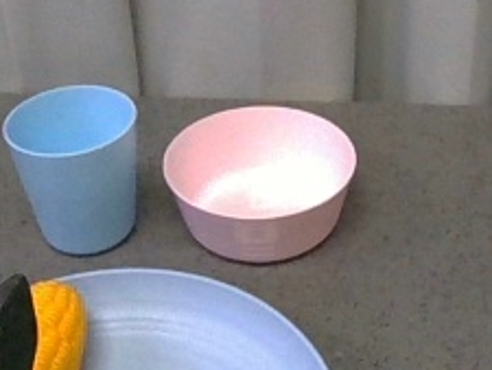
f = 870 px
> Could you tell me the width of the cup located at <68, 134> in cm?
6.6 cm
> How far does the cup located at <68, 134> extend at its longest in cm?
10.2 cm
